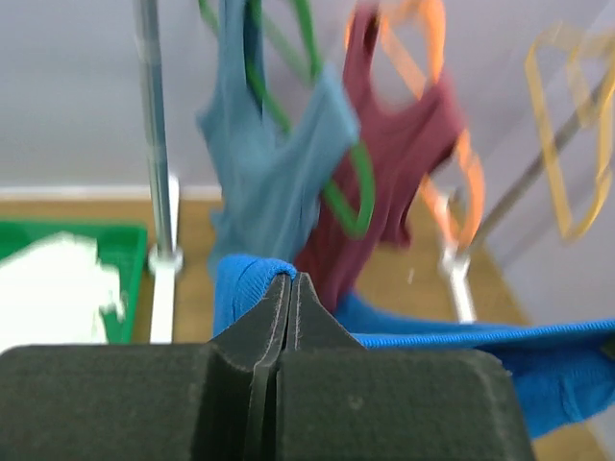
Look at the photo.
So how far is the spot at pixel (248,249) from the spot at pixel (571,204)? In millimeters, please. Somewhere around 614 mm.
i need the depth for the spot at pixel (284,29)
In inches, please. About 22 in.
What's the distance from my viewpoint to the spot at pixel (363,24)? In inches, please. The spot at pixel (363,24) sits about 19 in away.
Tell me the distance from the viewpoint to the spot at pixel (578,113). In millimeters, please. It's roughly 501 mm from the lens.
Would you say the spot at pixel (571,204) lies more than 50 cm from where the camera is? yes
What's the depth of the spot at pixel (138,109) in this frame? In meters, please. Somewhere near 0.61 m.
